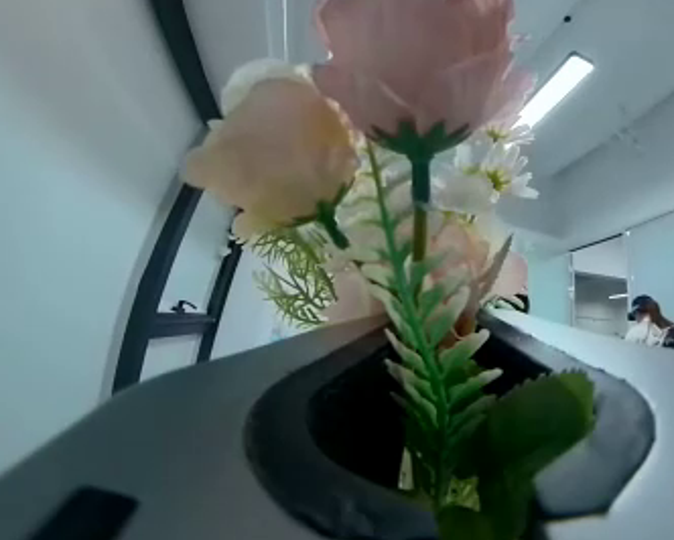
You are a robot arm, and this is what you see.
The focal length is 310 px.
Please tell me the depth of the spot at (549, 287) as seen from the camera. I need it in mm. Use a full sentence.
In this image, the depth of the spot at (549, 287) is roughly 3362 millimeters.
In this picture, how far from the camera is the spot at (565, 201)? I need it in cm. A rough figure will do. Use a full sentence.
The spot at (565, 201) is at a depth of 345 centimeters.
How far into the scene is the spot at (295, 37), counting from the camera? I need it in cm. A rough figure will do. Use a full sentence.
The estimated depth of the spot at (295, 37) from the camera is 97 centimeters.
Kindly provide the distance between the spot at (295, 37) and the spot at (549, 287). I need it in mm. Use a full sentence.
Going straight from the spot at (295, 37) to the spot at (549, 287) covers 3889 millimeters.
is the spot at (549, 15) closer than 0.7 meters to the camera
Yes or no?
No
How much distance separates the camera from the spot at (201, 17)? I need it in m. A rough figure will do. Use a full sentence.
Looking through the camera, the spot at (201, 17) is about 0.73 meters away.
